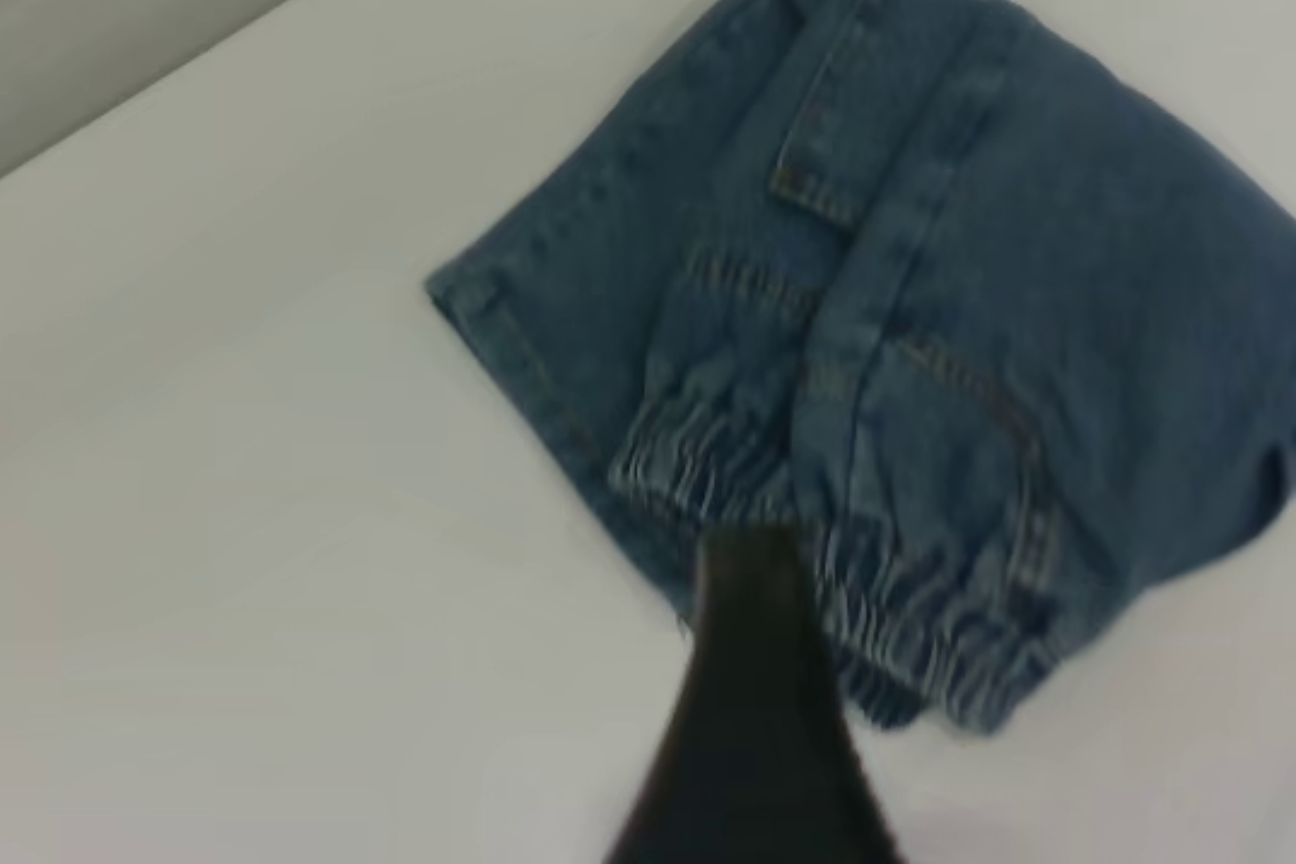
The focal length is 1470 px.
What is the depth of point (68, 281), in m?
0.655
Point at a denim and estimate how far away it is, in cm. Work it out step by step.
Position in the image: (879, 278)
Endpoints: (653, 68), (1147, 584)
Size in pixels = √((1147 - 653)² + (584 - 68)²) = 714 px
Actual size ≈ 27.9 cm
Distance from the camera = focal length × actual size / size in pixels = 1470 × 27.9 / 714 = 57.4 cm
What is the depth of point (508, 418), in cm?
61.3
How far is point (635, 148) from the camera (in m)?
0.629
